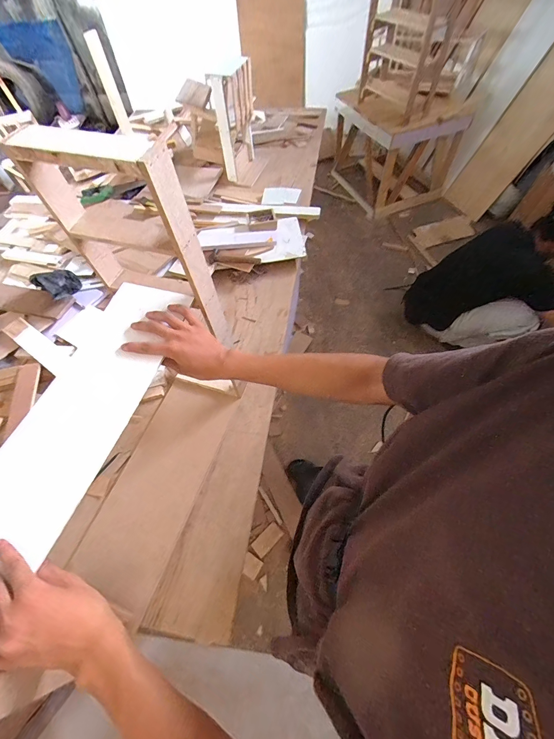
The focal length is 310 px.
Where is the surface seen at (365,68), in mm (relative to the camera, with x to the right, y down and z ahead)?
(501, -1707, 1733)

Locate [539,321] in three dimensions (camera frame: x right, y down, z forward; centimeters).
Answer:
(119.4, -22.0, 138.9)

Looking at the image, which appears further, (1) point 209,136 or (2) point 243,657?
(1) point 209,136

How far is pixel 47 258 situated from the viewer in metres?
1.177

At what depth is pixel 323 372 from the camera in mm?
453

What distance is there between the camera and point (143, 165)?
337mm

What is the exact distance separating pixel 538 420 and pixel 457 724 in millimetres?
205

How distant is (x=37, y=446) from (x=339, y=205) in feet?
8.961

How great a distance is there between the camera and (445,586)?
0.231 metres

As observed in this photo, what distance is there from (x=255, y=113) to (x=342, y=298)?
1126mm

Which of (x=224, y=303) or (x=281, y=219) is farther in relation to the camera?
(x=281, y=219)

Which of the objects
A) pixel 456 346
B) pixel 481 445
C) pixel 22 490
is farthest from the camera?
pixel 456 346

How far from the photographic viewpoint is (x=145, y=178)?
34.8cm

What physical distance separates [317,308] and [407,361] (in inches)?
64.56

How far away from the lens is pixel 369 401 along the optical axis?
44.4 centimetres

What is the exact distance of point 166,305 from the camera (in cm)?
52.8

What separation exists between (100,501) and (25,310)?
29.50 inches

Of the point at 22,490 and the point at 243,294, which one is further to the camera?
the point at 243,294

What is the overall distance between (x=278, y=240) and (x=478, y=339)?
1.178 metres

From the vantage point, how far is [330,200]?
2538mm

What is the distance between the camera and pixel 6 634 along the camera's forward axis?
294 mm

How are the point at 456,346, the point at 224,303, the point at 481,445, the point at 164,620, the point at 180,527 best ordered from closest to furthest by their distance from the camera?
the point at 481,445 < the point at 164,620 < the point at 180,527 < the point at 224,303 < the point at 456,346

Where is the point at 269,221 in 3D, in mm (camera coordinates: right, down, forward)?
(-30, -559, 1151)
